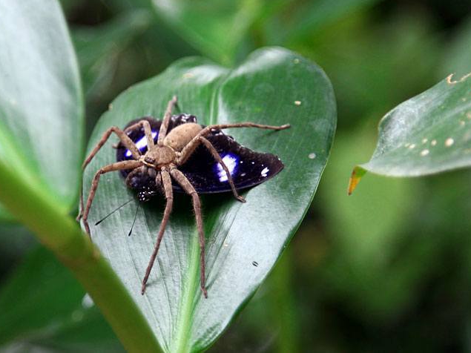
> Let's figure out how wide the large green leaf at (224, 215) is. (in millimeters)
112
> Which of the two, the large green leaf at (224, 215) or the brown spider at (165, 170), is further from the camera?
brown spider
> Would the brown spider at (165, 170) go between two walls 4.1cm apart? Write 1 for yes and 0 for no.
0
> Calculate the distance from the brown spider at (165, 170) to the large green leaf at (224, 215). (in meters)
0.073
